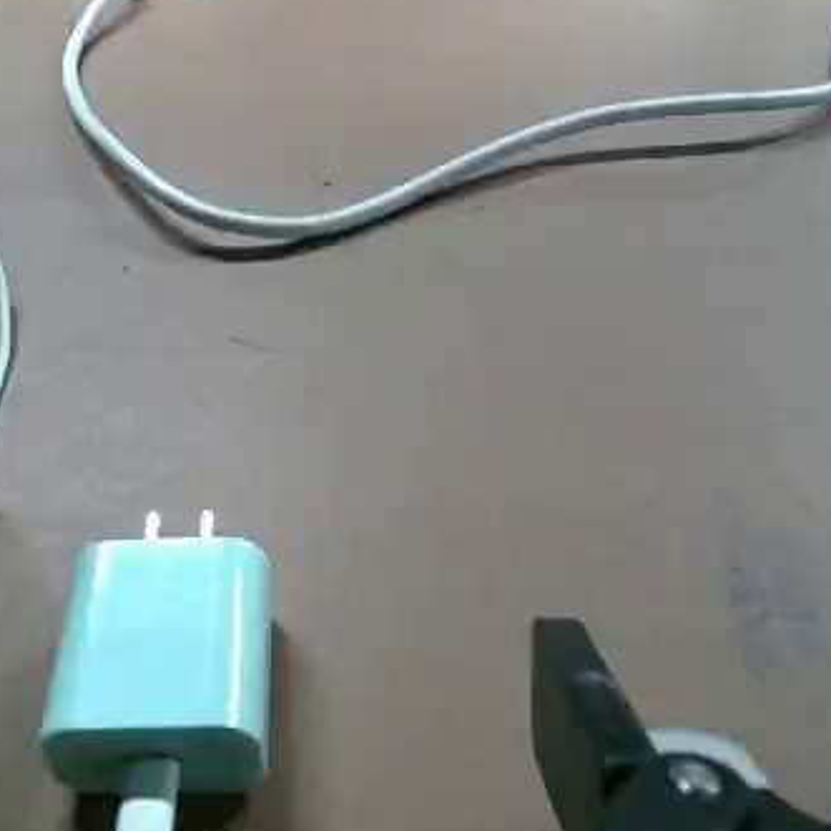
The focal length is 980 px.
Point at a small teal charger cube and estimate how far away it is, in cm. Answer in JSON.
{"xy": [161, 674], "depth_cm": 18.4}
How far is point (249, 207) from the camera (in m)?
0.347
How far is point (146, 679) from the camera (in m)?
0.183
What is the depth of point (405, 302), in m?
0.303
